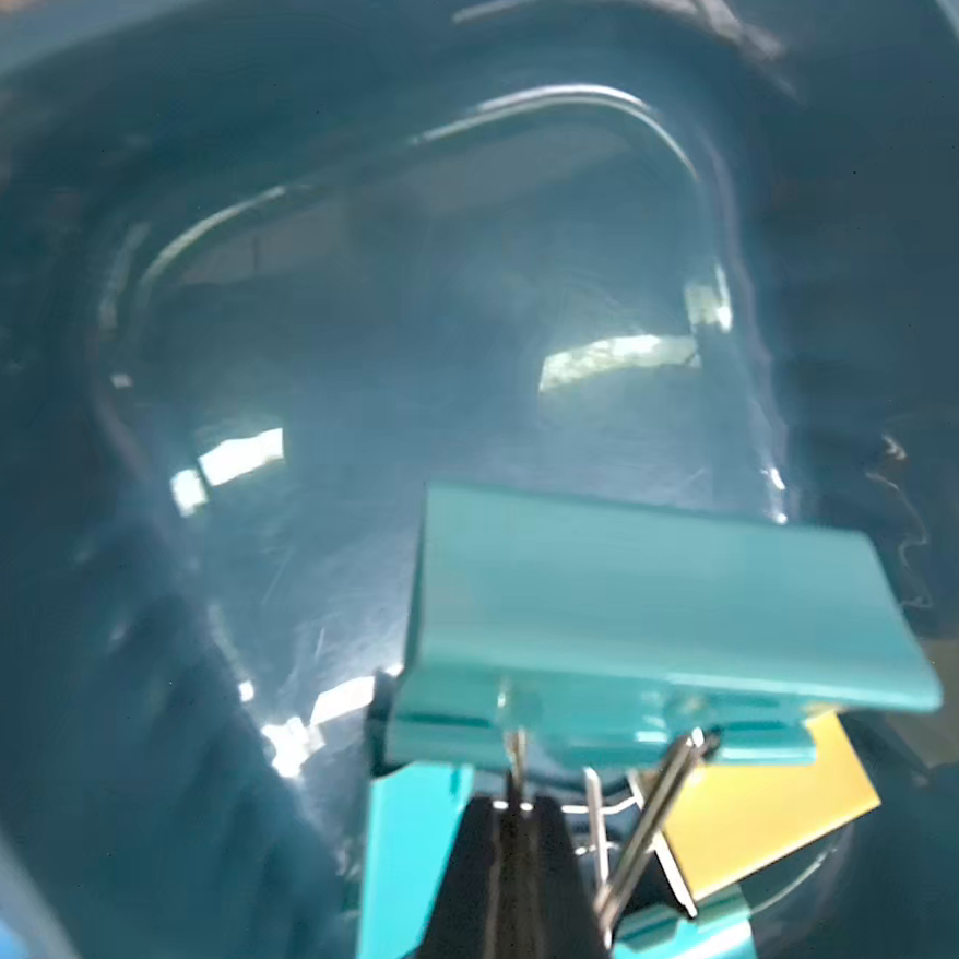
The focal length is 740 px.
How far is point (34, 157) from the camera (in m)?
0.10
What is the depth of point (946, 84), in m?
0.10
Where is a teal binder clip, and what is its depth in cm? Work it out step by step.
Position in the image: (613, 627)
Edge pixels: (411, 622), (926, 660)
Apparent span = sqrt((926 - 411)^2 + (660 - 622)^2) = 516 px
True span ≈ 5.0 cm
Distance = focal length * true span / apparent span = 740 * 5.0 / 516 = 7.2 cm
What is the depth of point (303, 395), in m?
0.15
